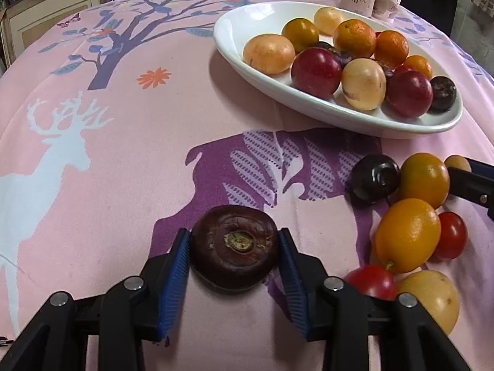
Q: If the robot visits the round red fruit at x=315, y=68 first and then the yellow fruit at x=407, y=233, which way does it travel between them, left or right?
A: right
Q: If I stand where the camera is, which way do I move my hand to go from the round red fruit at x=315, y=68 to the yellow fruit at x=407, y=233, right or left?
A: right
